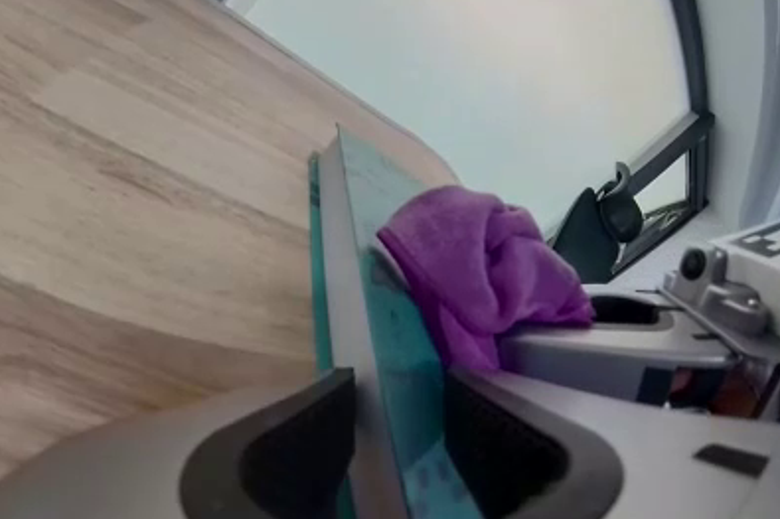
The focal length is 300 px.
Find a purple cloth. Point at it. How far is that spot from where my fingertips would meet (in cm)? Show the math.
Where the fingertips would meet: at (411, 361), depth ≈ 11.0 cm
Purple cloth: at (480, 271), depth ≈ 11.1 cm
Forward = object depth - fingertip depth = 11.1 - 11.0 = 0.1 cm
Right of the fingertips ≈ 2.7 cm
Down from the fingertips ≈ -3.5 cm
Distance = √(forward² + right² + down²) = √(0.1² + 2.7² + (-3.5)²) = 4.4 cm
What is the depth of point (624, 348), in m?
0.09
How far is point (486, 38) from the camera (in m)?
0.74
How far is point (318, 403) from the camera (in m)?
0.08
